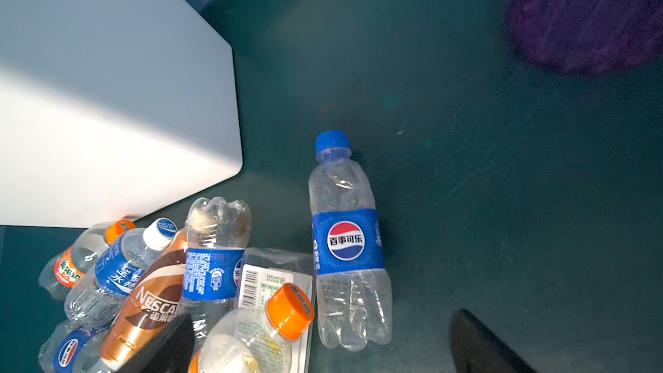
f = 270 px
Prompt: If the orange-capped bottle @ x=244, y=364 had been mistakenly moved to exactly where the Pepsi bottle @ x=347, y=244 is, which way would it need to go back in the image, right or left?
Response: left

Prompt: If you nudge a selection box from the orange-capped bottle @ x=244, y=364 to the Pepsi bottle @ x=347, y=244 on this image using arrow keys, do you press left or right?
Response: right

